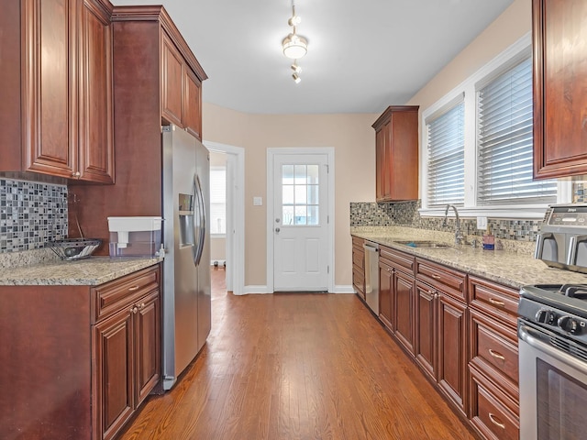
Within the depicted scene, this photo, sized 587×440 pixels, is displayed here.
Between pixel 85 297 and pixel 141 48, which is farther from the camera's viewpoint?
pixel 141 48

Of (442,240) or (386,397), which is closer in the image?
(386,397)

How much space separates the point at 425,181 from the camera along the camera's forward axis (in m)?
3.81

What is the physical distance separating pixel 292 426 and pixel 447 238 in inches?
90.1

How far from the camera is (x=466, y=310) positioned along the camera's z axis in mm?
1748

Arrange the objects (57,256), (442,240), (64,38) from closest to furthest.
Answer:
1. (64,38)
2. (57,256)
3. (442,240)

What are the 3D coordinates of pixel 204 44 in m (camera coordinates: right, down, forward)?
(-0.77, -1.52, 2.83)

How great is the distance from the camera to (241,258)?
471cm

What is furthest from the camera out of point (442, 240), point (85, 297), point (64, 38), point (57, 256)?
point (442, 240)

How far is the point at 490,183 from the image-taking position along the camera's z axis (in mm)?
2654

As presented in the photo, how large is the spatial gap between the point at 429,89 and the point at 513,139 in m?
1.53

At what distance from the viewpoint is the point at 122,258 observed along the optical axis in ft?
6.79

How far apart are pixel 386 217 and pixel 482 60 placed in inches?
98.7

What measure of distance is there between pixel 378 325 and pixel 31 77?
3.33 m

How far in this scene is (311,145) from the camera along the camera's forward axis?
4797 mm

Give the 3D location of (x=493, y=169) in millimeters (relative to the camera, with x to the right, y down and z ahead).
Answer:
(1590, -404, 2604)

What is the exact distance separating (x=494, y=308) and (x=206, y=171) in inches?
91.6

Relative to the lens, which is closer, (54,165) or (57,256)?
(54,165)

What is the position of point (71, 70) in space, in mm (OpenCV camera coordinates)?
(-1198, -808, 1767)

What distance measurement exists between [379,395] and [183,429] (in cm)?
119

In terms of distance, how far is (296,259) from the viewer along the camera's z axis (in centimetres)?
482

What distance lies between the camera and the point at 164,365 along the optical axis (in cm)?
216

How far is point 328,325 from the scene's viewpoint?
3.40m
